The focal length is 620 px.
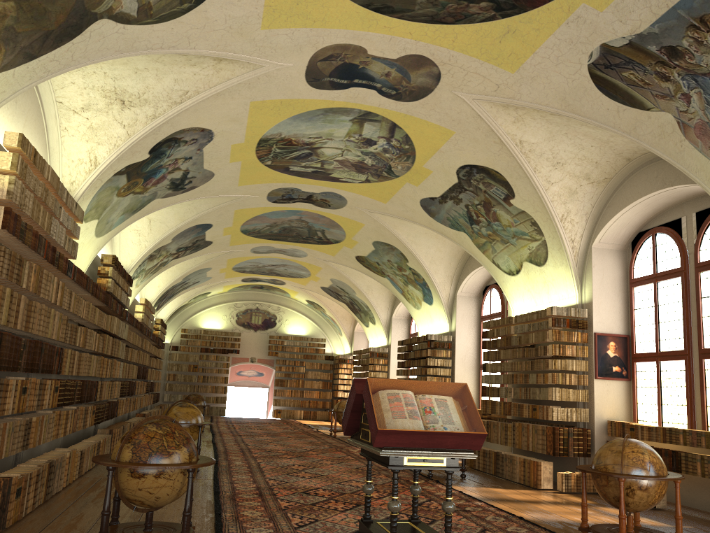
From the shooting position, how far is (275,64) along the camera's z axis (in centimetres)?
1079

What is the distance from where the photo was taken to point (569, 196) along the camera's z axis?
13360 millimetres

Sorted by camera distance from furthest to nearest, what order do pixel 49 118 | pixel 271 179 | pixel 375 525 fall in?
1. pixel 271 179
2. pixel 49 118
3. pixel 375 525

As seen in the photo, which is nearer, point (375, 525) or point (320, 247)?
point (375, 525)

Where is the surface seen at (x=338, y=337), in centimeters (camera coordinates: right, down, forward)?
(-104, 439, 3820)

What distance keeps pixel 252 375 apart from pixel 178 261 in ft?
53.6

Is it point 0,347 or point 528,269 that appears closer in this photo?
point 0,347

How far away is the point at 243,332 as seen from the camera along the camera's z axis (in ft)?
122

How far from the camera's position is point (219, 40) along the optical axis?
9586 millimetres

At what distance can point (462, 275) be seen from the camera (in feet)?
68.9

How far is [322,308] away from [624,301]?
79.2 ft

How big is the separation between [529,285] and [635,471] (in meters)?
8.65

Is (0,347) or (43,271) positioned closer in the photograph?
(0,347)

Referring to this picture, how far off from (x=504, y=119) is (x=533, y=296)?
555 cm

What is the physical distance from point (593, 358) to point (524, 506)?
408cm

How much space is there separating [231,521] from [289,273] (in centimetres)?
2310

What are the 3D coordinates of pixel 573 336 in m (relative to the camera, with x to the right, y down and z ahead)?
(4.72, 1.50, 13.32)

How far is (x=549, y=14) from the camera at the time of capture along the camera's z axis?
8.96 metres

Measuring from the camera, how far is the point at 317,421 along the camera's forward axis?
35.0 m

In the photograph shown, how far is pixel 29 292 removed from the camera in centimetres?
895

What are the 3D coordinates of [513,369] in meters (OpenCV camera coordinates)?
(3.80, 2.47, 14.80)

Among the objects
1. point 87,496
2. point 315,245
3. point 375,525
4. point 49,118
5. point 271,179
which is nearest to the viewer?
point 375,525

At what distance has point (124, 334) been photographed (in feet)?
59.2
